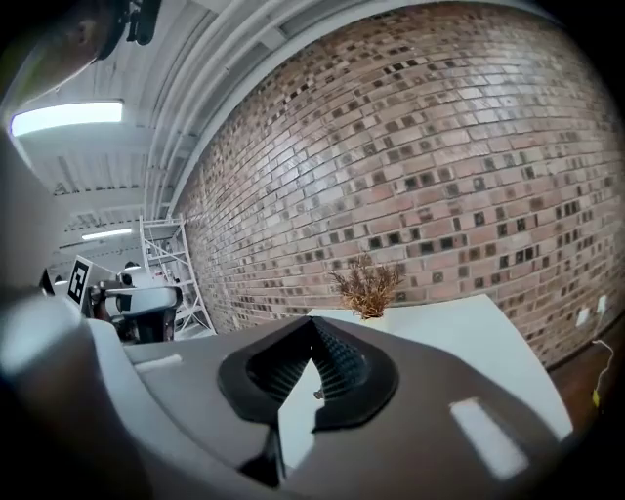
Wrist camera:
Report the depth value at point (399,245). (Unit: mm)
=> 512 mm
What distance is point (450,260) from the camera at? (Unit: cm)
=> 42 cm
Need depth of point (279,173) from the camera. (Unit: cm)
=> 74 cm
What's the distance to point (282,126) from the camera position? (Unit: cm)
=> 69 cm
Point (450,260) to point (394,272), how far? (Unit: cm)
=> 22 cm
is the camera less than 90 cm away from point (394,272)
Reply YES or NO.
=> YES
